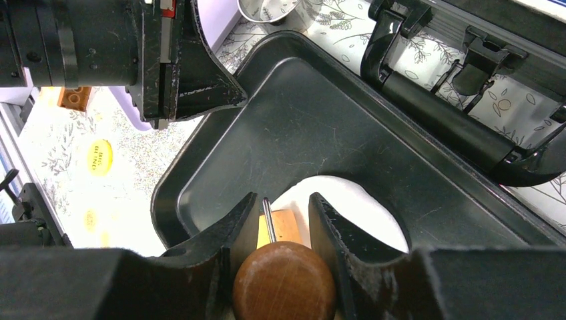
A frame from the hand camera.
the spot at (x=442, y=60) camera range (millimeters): 210
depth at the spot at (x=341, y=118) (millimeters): 239
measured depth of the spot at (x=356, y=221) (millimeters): 214
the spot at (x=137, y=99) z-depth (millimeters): 200
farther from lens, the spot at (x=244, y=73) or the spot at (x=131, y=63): spot at (x=244, y=73)
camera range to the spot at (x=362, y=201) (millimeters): 216
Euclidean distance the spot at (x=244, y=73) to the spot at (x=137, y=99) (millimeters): 100
